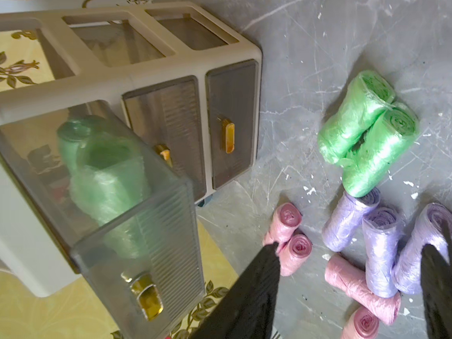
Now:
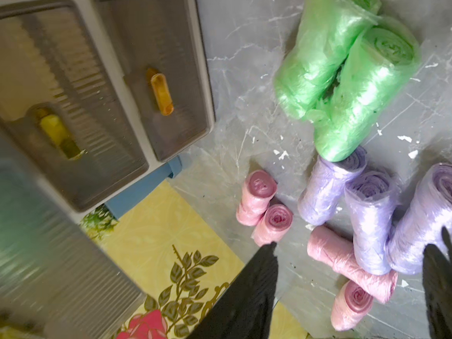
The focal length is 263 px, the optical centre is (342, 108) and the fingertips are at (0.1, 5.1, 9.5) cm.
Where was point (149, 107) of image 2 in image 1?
[217, 146]
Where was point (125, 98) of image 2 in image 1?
[206, 139]
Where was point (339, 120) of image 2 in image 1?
[363, 167]
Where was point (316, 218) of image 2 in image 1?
[336, 244]
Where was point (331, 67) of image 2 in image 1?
[360, 131]
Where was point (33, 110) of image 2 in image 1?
[156, 146]
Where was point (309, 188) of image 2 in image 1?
[333, 219]
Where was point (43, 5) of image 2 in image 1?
[180, 80]
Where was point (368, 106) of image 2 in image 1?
[384, 159]
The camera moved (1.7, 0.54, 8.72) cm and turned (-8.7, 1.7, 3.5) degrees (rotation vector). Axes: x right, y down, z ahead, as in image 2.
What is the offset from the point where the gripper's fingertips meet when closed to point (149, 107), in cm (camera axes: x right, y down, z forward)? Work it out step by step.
In image 1: (217, 146)
Lens distortion: small
Corrected for the turn = (217, 146) rotated by (8.7, -1.7, -3.5) degrees = (210, 114)
Parallax in x = 210 - 149 = 61 px
Pixels from centre = 210 - 342 = -132 px
Depth = (focal length * move right - pixels from centre * move ahead) / parallax = (263 * 1.7 - (-132) * 8.72) / 61 = (447.1 - (-1151.04)) / 61 = 1598.14 / 61 = 26.2 cm
Right of the camera ≈ -19.4 cm
Down from the camera ≈ -0.1 cm
Offset = (right, down, depth) - fingertips = (-19.4, -0.1, 26.2) - (0.1, 5.1, 9.5) = (-19.5, -5.2, 16.7) cm
If I closed now, would that point be between the fingertips? no
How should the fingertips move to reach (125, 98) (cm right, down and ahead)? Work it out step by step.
In image 1: (206, 139)
Lens distortion: small
Corrected for the turn = (206, 139) rotated by (8.7, -1.7, -3.5) degrees = (198, 108)
Parallax in x = 198 - 125 = 73 px
Pixels from centre = 198 - 342 = -144 px
Depth = (focal length * move right - pixels from centre * move ahead) / parallax = (263 * 1.7 - (-144) * 8.72) / 73 = (447.1 - (-1255.68)) / 73 = 1702.78 / 73 = 23.3 cm
Right of the camera = (x - centre x) * depth / focal length = (125 - 342) * 23.3 / 263 = -19.2 cm
Down from the camera = (y - centre y) * depth / focal length = (98 - 108) * 23.3 / 263 = -0.9 cm
Offset = (right, down, depth) - fingertips = (-19.2, -0.9, 23.3) - (0.1, 5.1, 9.5) = (-19.3, -6.0, 13.8) cm
If I closed now, would that point be between the fingertips? no
